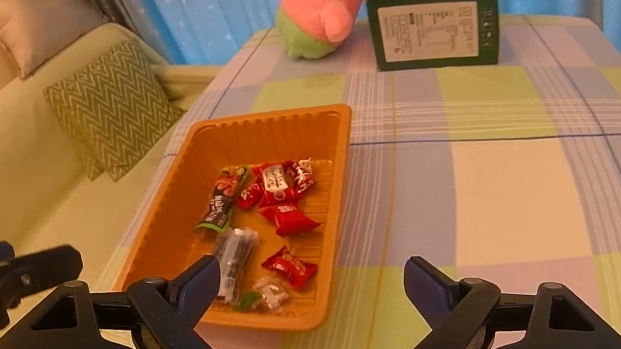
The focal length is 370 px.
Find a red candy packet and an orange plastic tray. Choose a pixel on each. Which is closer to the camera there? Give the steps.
Red candy packet: pixel (298, 272), depth ≈ 34.5 cm
Orange plastic tray: pixel (167, 245), depth ≈ 38.0 cm
Comparison: 34.5 < 38.0
Closer: red candy packet
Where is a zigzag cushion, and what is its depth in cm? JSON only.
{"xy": [118, 110], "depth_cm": 113.4}
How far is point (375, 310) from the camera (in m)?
0.31
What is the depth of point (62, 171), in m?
1.14
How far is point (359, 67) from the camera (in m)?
0.61
